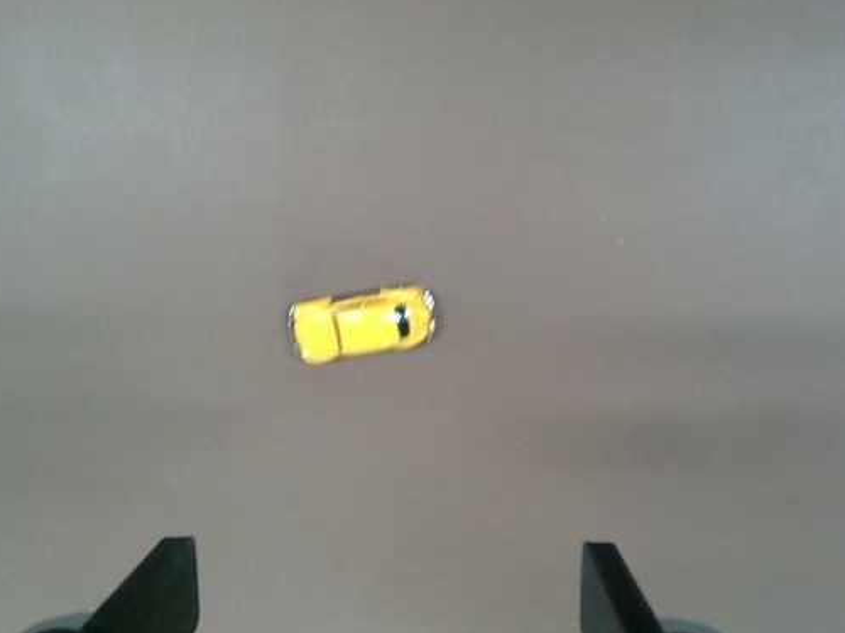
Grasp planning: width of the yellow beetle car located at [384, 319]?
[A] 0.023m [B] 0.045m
[B]
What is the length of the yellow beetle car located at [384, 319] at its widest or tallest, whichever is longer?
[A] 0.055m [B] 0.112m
[B]
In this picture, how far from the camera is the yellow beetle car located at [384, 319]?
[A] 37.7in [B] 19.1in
[B]
